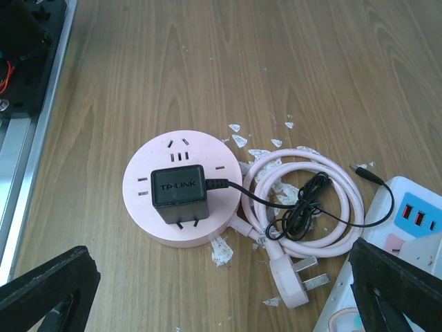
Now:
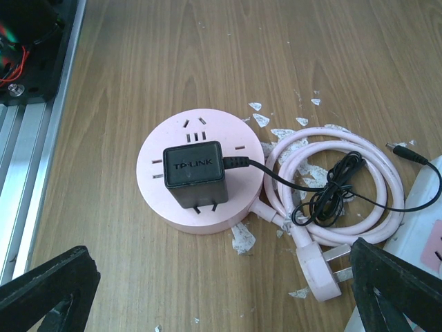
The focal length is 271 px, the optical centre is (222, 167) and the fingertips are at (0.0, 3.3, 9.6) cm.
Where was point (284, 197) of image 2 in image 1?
[259, 213]
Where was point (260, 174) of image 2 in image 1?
[237, 193]
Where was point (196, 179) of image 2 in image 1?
[181, 199]
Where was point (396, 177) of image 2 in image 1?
[358, 195]
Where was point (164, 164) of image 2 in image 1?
[151, 184]
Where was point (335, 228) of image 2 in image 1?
[305, 242]
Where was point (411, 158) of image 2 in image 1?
[370, 179]
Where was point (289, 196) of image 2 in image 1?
[263, 212]
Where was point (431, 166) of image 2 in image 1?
[386, 186]
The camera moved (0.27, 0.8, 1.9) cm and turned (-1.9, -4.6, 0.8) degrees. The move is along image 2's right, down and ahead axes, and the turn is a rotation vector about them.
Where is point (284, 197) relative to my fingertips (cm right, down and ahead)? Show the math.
Match in image 1: (259, 213)
Lens distortion: small
Without the rotation = (259, 213) rotated by (1.9, 4.6, -0.8) degrees = (282, 204)
Parallax in y = 204 - 197 = 7 px, too small to triangulate
Estimated depth ~ 20.3 cm
Right of the camera = (x - centre x) * depth / focal length = (284 - 222) * 20.3 / 271 = 4.6 cm
Down from the camera = (y - centre y) * depth / focal length = (197 - 167) * 20.3 / 271 = 2.2 cm
Offset = (right, down, depth) - fingertips = (4.6, 2.2, 20.3) - (0.0, 3.3, 9.6) = (4.6, -1.1, 10.7) cm
Between the fingers? no
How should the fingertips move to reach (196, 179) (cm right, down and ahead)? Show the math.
Match in image 1: (181, 199)
Lens distortion: small
Without the rotation = (181, 199) rotated by (1.9, 4.6, -0.8) degrees = (204, 190)
Parallax in y = 190 - 179 = 11 px
Pixels from centre = 190 - 167 = 23 px
Depth = (focal length * move down - pixels from centre * move ahead) / parallax = (271 * 0.8 - 23 * 1.9) / 11 = (216.8 - 43.7) / 11 = 173.1 / 11 = 15.7 cm
Right of the camera = (x - centre x) * depth / focal length = (196 - 222) * 15.7 / 271 = -1.5 cm
Down from the camera = (y - centre y) * depth / focal length = (179 - 167) * 15.7 / 271 = 0.7 cm
Offset = (right, down, depth) - fingertips = (-1.5, 0.7, 15.7) - (0.0, 3.3, 9.6) = (-1.5, -2.6, 6.1) cm
Between the fingers? no
